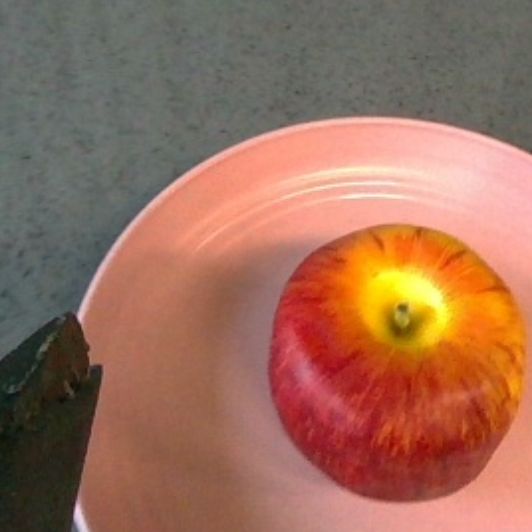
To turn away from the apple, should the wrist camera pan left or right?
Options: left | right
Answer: left
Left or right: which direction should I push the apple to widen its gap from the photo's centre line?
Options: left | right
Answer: right
